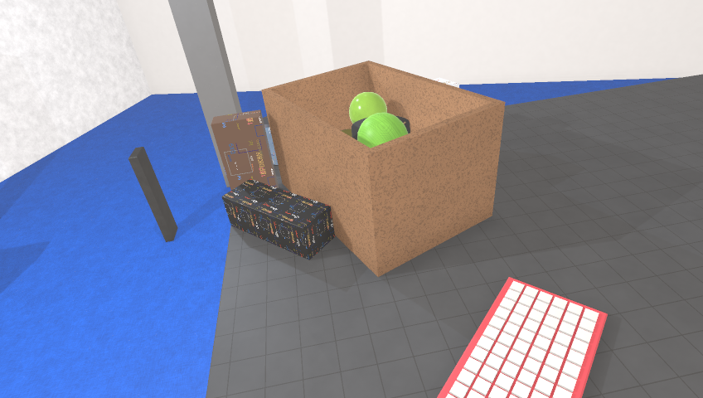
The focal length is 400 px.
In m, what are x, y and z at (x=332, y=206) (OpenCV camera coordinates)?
(-0.032, 0.012, 0.703)

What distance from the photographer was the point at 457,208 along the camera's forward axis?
68.2cm

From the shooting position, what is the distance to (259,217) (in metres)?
0.722

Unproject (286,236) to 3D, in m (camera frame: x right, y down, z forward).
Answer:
(-0.113, 0.066, 0.702)

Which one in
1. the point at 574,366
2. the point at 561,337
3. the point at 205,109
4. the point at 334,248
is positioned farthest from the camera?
the point at 205,109

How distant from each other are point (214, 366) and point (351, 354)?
0.605ft

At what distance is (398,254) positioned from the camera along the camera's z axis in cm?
65.0

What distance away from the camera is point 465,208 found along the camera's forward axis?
0.695 metres

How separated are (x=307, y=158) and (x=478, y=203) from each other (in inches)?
12.38

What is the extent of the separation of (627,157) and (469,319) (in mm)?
596

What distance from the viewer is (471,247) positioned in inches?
26.93

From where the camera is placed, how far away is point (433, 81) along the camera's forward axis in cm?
74.5

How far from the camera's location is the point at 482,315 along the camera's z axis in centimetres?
56.5

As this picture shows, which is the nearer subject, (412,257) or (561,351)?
(561,351)

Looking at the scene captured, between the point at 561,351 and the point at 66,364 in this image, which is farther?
the point at 66,364

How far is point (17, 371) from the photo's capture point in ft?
5.421

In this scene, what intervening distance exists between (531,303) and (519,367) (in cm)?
10.7

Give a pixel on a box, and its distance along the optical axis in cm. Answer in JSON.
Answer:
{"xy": [244, 148], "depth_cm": 81.2}
